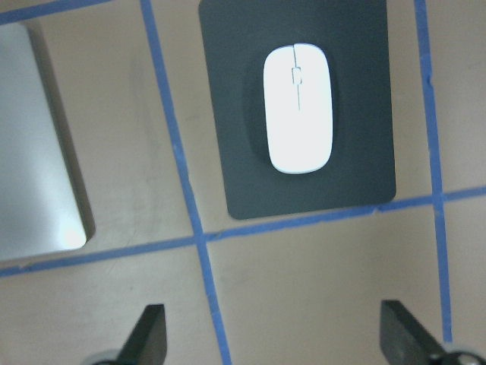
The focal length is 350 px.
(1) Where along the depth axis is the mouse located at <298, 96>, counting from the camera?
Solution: ~305 millimeters.
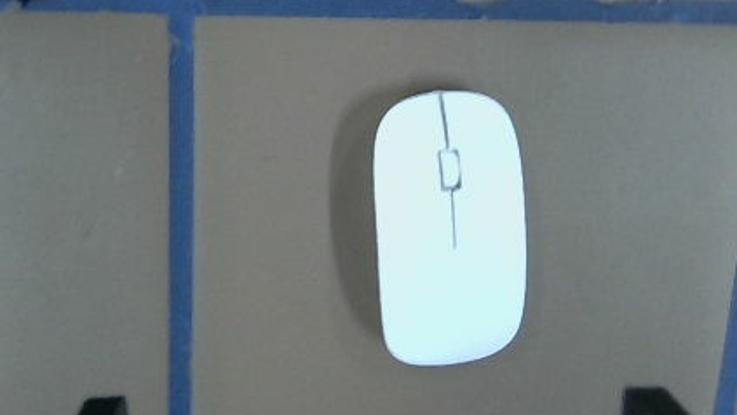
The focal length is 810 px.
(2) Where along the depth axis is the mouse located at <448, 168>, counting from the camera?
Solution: ~304 millimeters.
